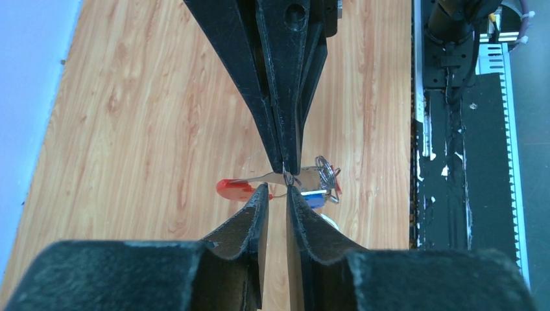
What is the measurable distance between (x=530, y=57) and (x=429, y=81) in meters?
0.141

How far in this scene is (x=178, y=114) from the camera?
0.519 m

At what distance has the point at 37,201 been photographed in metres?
0.546

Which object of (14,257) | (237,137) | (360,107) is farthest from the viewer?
(14,257)

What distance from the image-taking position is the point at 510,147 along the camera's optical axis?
1.267ft

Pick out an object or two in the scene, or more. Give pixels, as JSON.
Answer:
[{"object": "red key", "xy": [235, 189]}, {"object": "keyring", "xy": [327, 173]}]

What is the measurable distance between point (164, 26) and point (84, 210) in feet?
1.290

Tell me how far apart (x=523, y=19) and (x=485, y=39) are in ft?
0.174

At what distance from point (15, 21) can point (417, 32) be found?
747mm

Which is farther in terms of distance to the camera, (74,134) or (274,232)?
(74,134)

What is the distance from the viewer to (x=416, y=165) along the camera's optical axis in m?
0.412

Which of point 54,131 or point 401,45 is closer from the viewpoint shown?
point 401,45

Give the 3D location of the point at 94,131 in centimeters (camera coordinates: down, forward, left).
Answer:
(-5.4, 55.4, 37.0)

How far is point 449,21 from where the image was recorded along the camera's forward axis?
0.388m

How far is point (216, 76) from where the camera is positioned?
519 mm

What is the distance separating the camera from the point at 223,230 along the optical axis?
8.6cm

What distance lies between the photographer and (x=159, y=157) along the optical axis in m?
0.507

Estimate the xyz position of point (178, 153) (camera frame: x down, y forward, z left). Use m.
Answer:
(-0.008, 0.500, 0.182)
